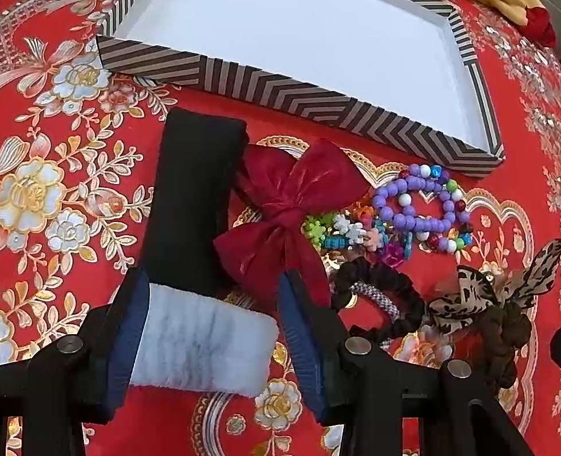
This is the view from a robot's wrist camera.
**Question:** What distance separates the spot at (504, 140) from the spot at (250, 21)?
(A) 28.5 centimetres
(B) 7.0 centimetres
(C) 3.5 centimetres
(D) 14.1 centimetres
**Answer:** A

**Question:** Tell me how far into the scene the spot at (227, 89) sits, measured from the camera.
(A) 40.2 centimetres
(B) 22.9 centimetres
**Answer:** B

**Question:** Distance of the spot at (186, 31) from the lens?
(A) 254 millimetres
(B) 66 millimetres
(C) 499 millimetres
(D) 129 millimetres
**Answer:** A

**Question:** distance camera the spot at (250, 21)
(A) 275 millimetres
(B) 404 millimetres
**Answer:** A

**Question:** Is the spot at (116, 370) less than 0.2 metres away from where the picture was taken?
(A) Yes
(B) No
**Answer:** A

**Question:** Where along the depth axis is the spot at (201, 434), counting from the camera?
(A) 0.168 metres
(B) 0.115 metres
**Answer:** A

